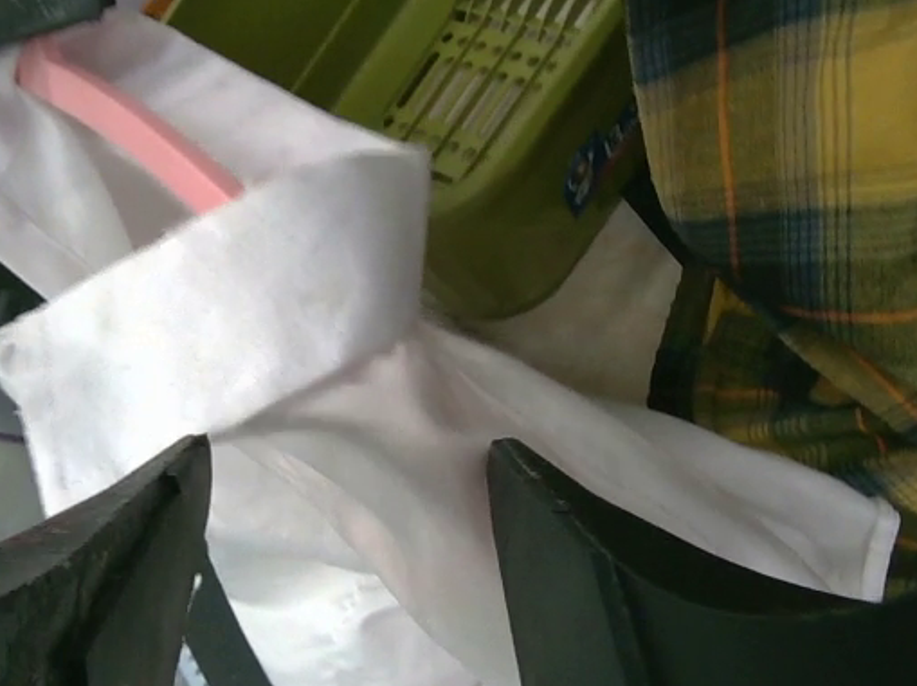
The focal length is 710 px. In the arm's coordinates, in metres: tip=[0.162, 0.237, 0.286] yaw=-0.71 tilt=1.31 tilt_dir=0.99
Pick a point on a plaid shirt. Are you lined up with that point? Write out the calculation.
Plaid shirt: at (788, 31)
Going straight down, the gripper lands at: (592, 571)
Error right in the image: about 0.108 m
Error up in the image: about 0.115 m
Image right, in the arm's axes = (cos(yaw), sin(yaw)) = (cos(-0.71), sin(-0.71)) = (0.758, -0.652)
Image up, in the arm's axes = (-sin(yaw), cos(yaw)) = (0.652, 0.758)
Move = error right * image right + error up * image up = 0.108 * (0.758, -0.652) + 0.115 * (0.652, 0.758) = (0.157, 0.017) m
Goal = tip + move = (0.162, 0.237) + (0.157, 0.017) = (0.319, 0.254) m
Length of the move = sqrt(0.157^2 + 0.017^2) = 0.158 m
Lined up (within 0.02 m)? 0.158 >= 0.02, so no
